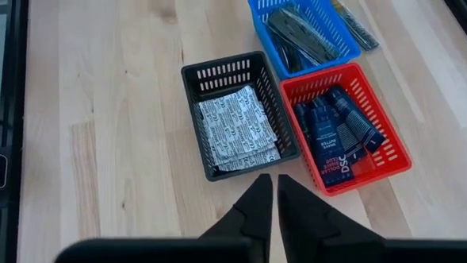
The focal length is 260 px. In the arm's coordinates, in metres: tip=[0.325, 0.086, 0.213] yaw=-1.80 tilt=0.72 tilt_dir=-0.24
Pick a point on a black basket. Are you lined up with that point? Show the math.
Black basket: pixel (204, 107)
Where the gripper would land if lowered straight down: (259, 222)
Error right in the picture ~ -0.075 m
Error up in the picture ~ 0.149 m
Picture right, in the arm's axes = (cos(yaw), sin(yaw)) = (cos(-1.80), sin(-1.80)) = (-0.227, -0.974)
Picture up, in the arm's axes = (-sin(yaw), cos(yaw)) = (0.974, -0.227)
Move = error right * picture right + error up * picture up = -0.075 * (-0.227, -0.974) + 0.149 * (0.974, -0.227) = (0.162, 0.039) m
New position = tip + move = (0.325, 0.086) + (0.162, 0.039) = (0.487, 0.125) m
Distance to move = sqrt(0.162**2 + 0.039**2) = 0.167 m
Lined up (within 0.02 m)? 0.167 >= 0.02, so no
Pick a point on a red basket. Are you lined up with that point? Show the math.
Red basket: pixel (388, 162)
Where the gripper would land if lowered straight down: (259, 222)
Error right in the picture ~ 0.161 m
Error up in the picture ~ 0.069 m
Picture right, in the arm's axes = (cos(yaw), sin(yaw)) = (cos(-1.80), sin(-1.80)) = (-0.227, -0.974)
Picture up, in the arm's axes = (-sin(yaw), cos(yaw)) = (0.974, -0.227)
Move = error right * picture right + error up * picture up = 0.161 * (-0.227, -0.974) + 0.069 * (0.974, -0.227) = (0.031, -0.172) m
New position = tip + move = (0.325, 0.086) + (0.031, -0.172) = (0.356, -0.086) m
Distance to move = sqrt(0.031**2 + (-0.172)**2) = 0.175 m
Lined up (within 0.02 m)? 0.175 >= 0.02, so no
